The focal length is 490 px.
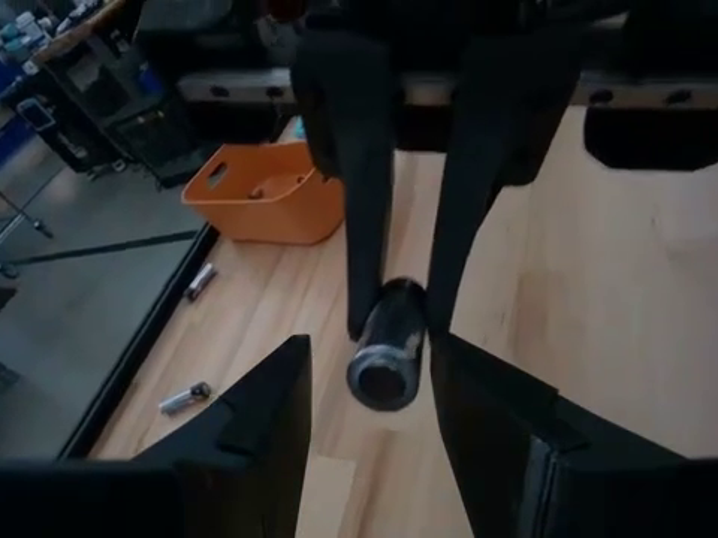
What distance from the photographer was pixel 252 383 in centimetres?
7.8

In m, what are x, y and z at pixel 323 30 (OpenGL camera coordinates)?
(-0.010, 0.066, -0.135)

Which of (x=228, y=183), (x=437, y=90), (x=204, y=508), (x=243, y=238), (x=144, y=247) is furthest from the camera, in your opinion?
(x=144, y=247)

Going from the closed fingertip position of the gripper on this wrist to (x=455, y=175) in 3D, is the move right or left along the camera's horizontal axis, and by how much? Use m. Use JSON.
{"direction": "right", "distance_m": 0.023}

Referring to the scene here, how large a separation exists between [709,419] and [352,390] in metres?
0.259

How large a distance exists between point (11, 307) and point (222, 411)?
3605 millimetres

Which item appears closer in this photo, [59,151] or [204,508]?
[204,508]

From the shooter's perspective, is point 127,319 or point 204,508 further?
point 127,319

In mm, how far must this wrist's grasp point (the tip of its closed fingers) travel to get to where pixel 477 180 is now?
54

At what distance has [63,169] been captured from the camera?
419.7 cm

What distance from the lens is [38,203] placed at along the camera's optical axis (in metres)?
4.043

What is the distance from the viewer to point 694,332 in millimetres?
299

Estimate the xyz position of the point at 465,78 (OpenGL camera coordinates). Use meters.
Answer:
(0.027, 0.049, -0.127)

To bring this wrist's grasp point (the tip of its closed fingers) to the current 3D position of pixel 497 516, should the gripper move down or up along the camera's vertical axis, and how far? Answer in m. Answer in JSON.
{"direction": "down", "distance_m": 0.018}

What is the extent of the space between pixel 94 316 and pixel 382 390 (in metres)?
2.655

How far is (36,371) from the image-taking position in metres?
2.248

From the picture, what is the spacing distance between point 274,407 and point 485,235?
0.377 metres

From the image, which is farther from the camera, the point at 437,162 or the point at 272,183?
the point at 272,183

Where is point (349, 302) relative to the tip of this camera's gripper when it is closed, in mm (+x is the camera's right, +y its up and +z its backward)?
(-4, 12, -13)

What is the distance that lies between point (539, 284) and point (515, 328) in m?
0.041

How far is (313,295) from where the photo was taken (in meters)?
0.468

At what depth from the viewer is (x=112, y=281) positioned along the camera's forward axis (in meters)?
2.530

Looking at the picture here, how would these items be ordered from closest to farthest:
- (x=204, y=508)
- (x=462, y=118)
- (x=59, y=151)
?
(x=204, y=508)
(x=462, y=118)
(x=59, y=151)

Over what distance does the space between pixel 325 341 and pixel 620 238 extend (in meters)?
0.241

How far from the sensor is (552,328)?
1.113ft

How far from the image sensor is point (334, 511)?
314mm

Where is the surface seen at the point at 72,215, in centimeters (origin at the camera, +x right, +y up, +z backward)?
(-219.8, 40.8, -353.6)
